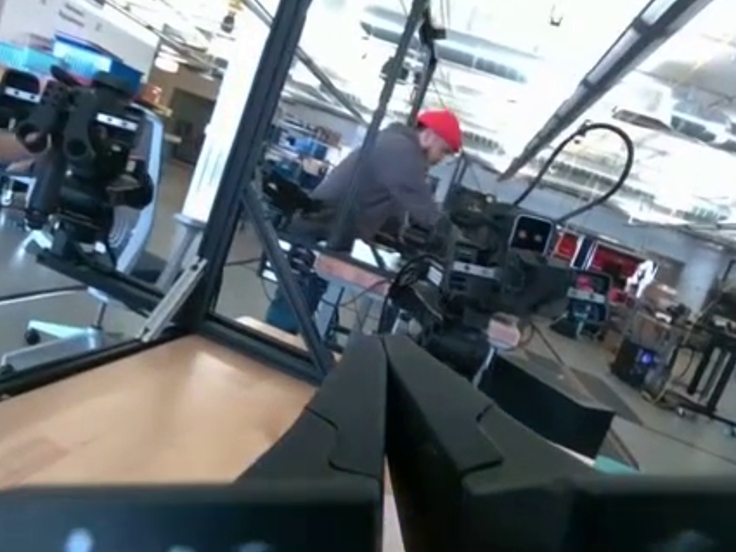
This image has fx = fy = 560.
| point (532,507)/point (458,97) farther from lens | Point (458,97). |
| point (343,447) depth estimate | 0.07 metres. |
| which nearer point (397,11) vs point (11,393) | Point (11,393). |
